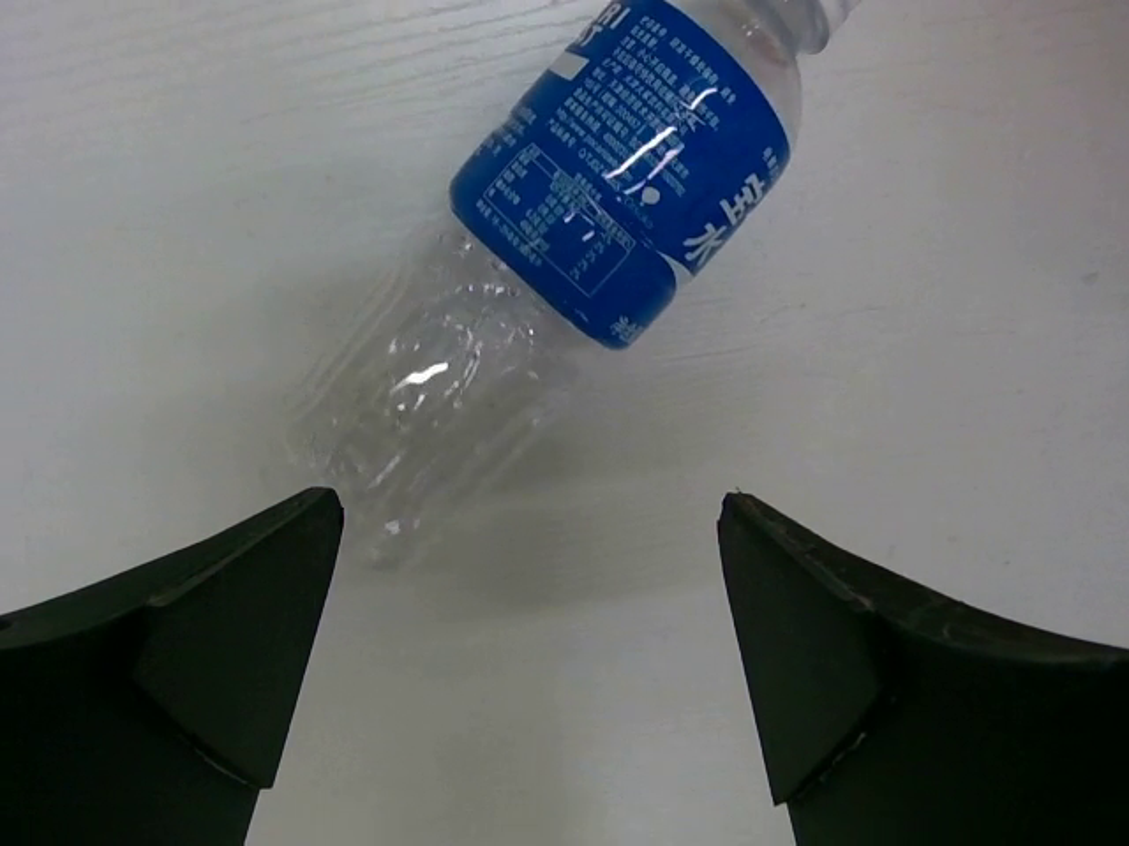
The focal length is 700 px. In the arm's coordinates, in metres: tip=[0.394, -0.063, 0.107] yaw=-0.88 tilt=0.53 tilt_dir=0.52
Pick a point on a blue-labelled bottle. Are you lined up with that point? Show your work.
Blue-labelled bottle: at (653, 136)
Going straight down, the gripper lands at: (510, 381)
Error right in the picture ≈ 0.031 m
Error up in the picture ≈ 0.075 m
Picture right, in the arm's axes = (cos(yaw), sin(yaw)) = (cos(-0.88), sin(-0.88)) = (0.637, -0.771)
Picture up, in the arm's axes = (-sin(yaw), cos(yaw)) = (0.771, 0.637)
Move = error right × picture right + error up × picture up = 0.031 × (0.637, -0.771) + 0.075 × (0.771, 0.637) = (0.078, 0.024) m
Goal = tip + move = (0.394, -0.063) + (0.078, 0.024) = (0.472, -0.039) m
Distance to move = √(0.078² + 0.024²) = 0.082 m
Lined up (within 0.02 m)? 0.082 ≥ 0.02, so no
